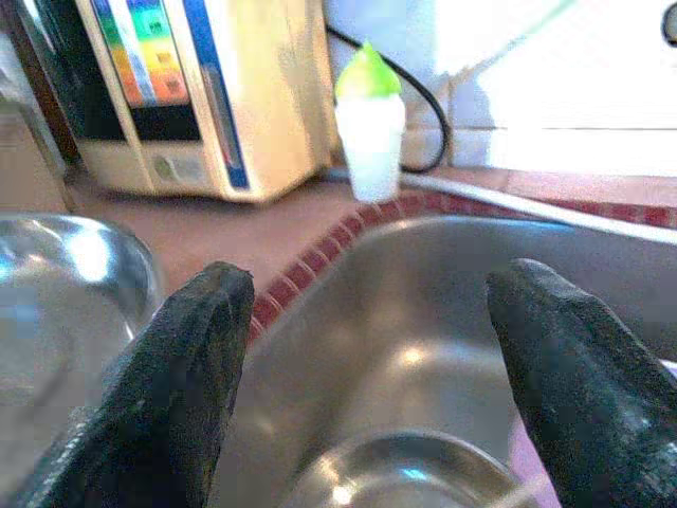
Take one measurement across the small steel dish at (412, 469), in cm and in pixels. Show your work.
Physical span ≈ 12.5 cm
Opposite edges: (307, 469), (505, 469)
Span in the image = 505 − 307 = 198 px
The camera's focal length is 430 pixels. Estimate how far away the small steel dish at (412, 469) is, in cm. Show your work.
Depth = focal length × physical span ÷ span in the image = 430 × 12.5 ÷ 198 = 27.1 cm
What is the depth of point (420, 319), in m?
0.348
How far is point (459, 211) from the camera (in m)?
0.328
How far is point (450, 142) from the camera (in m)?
0.382
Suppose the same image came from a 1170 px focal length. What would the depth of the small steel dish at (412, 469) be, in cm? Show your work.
Depth = focal length × physical span ÷ span in the image = 1170 × 12.5 ÷ 198 = 73.9 cm
